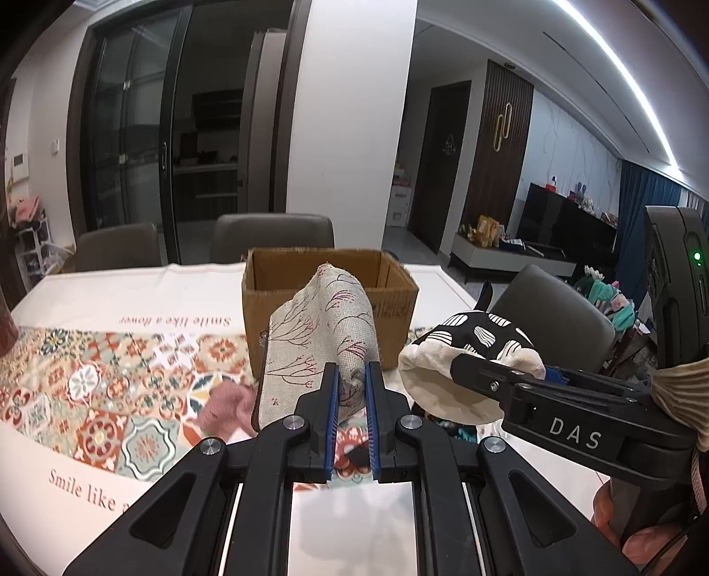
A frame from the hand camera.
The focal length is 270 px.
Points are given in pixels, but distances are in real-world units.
* **distance the point at (321,371) to the point at (257,481):** 0.09m
* **the point at (189,203) distance from viewpoint:** 2.88m
* **more remote of the point at (520,258) and the point at (321,371):** the point at (520,258)
* **spatial distance the point at (520,258) to the point at (215,125):** 4.02m
* **sensor-to-point at (375,247) distance:** 1.69m
